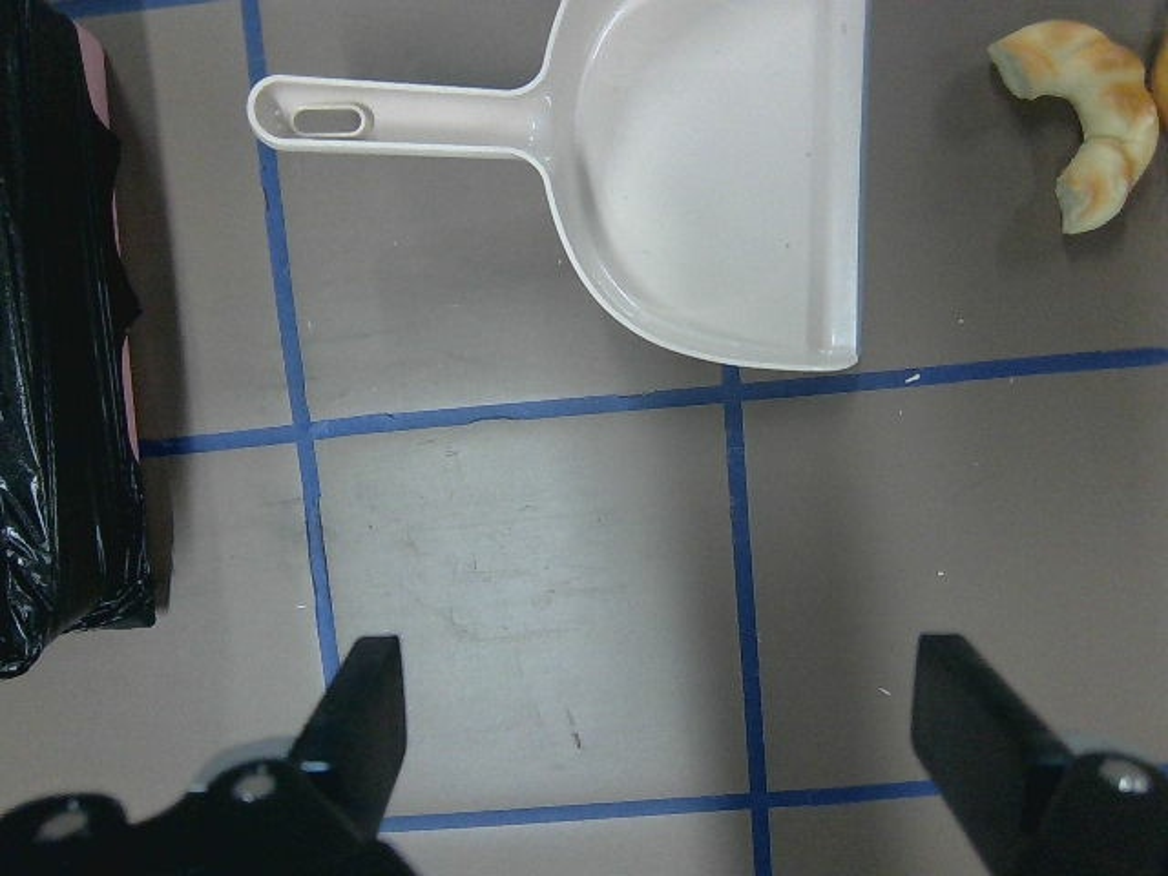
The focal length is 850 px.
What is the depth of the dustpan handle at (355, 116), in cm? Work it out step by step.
Real size ≈ 12.8 cm
Edge pixels: (248, 111), (545, 126)
Apparent size = √((545 - 248)² + (126 - 111)²) = 297 px
Depth = focal length · real size / apparent size = 850 · 12.8 / 297 = 36.6 cm
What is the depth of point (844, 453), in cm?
46.7
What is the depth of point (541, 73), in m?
0.38
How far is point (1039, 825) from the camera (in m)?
0.08
